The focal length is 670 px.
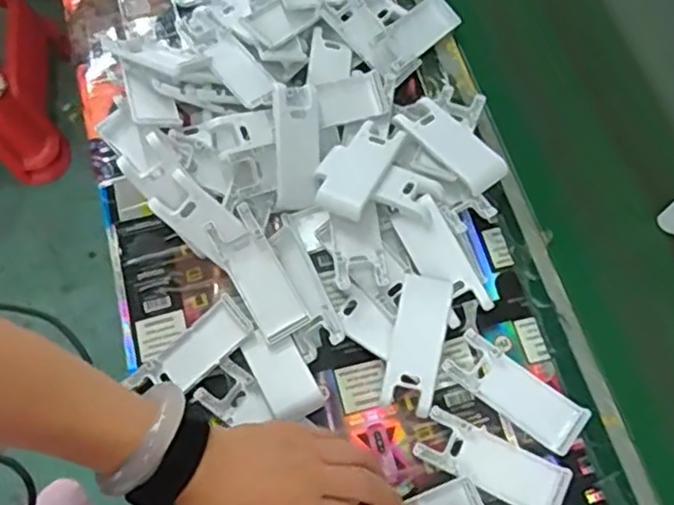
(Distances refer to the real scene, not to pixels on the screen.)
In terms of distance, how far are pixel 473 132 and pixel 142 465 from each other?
0.377m

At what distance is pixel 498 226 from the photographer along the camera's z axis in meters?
0.557

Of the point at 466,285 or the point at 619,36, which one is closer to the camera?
the point at 466,285

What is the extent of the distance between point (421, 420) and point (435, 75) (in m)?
0.317

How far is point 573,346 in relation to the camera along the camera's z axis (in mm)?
528

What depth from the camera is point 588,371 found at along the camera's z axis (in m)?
0.521

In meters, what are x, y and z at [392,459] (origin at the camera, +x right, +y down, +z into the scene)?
(0.041, 0.153, 0.494)

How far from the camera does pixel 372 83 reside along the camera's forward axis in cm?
57.7

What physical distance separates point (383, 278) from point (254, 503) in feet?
0.620

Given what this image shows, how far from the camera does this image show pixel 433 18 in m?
0.626

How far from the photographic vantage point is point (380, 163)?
1.762 feet

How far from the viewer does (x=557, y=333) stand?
1.742 ft

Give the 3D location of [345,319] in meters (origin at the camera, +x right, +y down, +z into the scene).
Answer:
(0.007, 0.052, 0.517)

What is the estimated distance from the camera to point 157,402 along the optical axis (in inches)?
15.66

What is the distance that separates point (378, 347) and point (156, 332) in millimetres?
177

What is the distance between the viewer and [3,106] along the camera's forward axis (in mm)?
1245

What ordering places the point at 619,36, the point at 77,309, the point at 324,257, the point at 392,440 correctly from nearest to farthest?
1. the point at 392,440
2. the point at 324,257
3. the point at 619,36
4. the point at 77,309

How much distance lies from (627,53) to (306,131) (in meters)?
0.333

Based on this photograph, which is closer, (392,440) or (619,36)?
(392,440)

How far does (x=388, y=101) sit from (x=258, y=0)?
0.497 ft

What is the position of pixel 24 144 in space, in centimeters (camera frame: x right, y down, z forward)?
(-61.6, -21.4, 131.7)

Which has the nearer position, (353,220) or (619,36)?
(353,220)

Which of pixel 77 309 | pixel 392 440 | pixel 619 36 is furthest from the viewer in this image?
pixel 77 309
